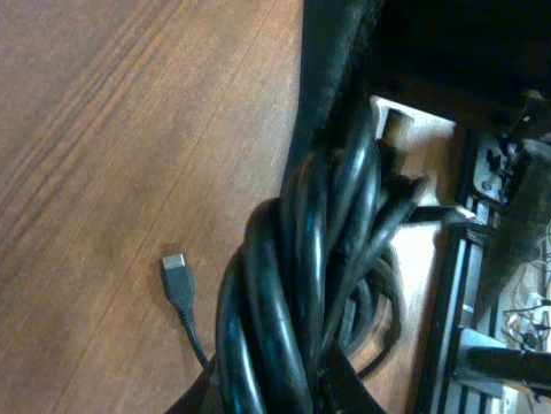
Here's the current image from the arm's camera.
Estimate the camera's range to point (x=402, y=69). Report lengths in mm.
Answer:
133 millimeters
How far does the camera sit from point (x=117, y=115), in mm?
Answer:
304 millimeters
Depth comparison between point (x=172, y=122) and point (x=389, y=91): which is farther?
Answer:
point (x=172, y=122)
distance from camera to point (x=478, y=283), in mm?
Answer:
337 millimeters
